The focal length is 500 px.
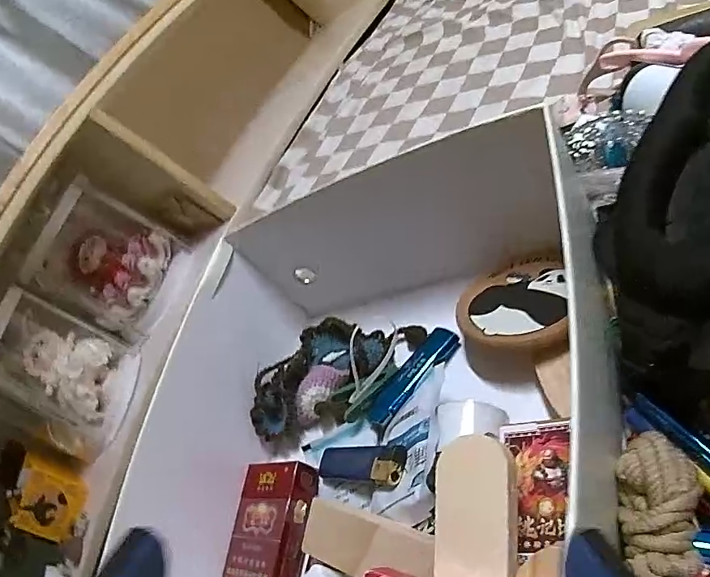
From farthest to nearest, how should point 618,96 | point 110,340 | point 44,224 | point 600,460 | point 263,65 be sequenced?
point 263,65
point 110,340
point 44,224
point 618,96
point 600,460

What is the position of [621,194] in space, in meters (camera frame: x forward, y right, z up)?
(0.214, 0.125, 0.051)

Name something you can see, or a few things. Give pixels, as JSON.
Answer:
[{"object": "black padded ring", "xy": [702, 216]}]

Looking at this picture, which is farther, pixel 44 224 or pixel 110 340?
pixel 110 340

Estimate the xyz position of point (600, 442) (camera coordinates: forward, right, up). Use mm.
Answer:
(156, 87, -51)

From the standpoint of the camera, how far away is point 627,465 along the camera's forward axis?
17.3 cm

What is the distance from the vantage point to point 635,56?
11.59 inches

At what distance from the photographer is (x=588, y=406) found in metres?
0.147

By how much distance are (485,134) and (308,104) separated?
1.838 feet

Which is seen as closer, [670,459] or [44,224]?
[670,459]

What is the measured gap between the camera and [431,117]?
0.556m

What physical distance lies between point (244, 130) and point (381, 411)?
0.783 m

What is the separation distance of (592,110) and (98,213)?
2.000 ft

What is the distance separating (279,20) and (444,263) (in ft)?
3.169

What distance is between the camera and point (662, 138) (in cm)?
20.8

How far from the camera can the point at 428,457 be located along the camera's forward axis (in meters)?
0.242

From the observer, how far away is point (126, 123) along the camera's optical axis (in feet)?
2.635

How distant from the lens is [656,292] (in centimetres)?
18.6
